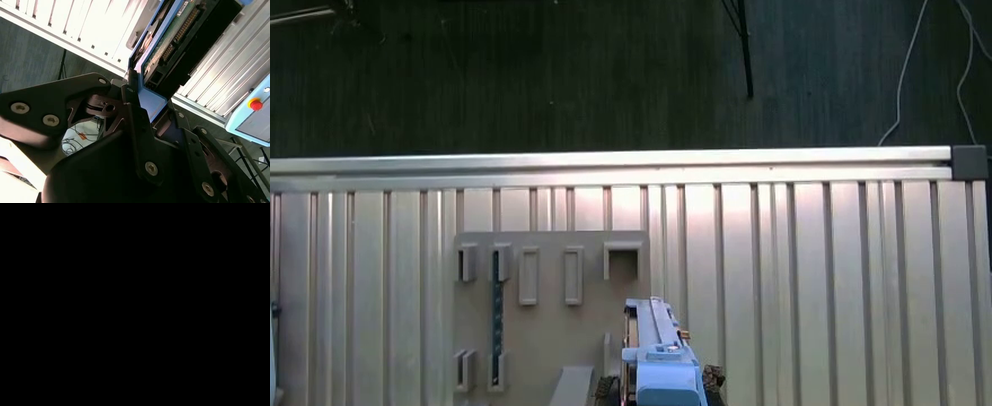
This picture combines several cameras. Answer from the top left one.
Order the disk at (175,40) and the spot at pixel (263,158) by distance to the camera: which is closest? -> disk at (175,40)
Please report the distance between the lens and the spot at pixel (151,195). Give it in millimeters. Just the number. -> 63
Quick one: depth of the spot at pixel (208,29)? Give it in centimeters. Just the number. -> 10.7
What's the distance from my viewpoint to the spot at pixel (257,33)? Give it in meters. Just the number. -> 0.424
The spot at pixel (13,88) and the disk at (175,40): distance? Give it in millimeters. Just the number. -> 1764
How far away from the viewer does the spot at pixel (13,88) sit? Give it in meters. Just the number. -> 1.483
